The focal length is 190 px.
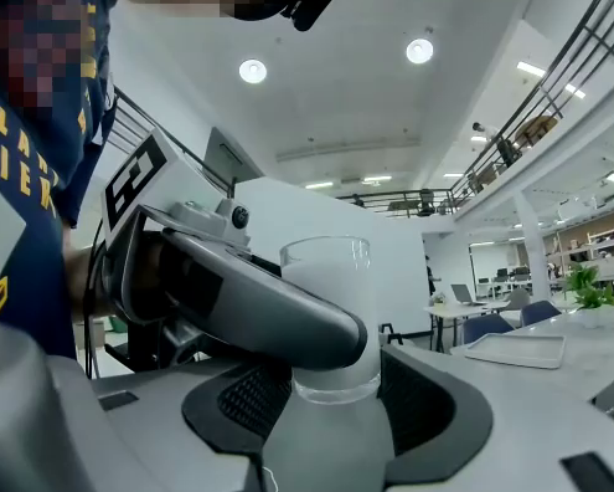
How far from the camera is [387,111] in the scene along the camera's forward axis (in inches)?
185.24

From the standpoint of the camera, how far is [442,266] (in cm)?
515.4

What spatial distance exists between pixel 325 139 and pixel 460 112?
421.8cm

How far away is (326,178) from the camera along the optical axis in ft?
26.104

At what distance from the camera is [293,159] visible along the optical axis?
6730 millimetres

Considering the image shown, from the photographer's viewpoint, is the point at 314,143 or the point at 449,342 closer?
the point at 449,342

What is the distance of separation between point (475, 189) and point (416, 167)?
3789mm

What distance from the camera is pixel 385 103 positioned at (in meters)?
4.456

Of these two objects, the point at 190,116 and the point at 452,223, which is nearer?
the point at 190,116

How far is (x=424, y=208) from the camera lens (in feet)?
16.164

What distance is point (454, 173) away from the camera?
6307 millimetres

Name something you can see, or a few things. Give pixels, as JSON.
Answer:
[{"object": "cup", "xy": [336, 268]}]

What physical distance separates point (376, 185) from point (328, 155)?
2.921 m

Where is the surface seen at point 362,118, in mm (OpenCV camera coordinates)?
(1636, -4025, 5078)

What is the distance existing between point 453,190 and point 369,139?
11.030 feet

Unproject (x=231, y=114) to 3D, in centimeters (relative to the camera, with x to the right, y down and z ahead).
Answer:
(-200.4, -331.0, 417.2)

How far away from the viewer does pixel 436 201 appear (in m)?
4.965

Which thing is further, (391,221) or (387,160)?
(387,160)
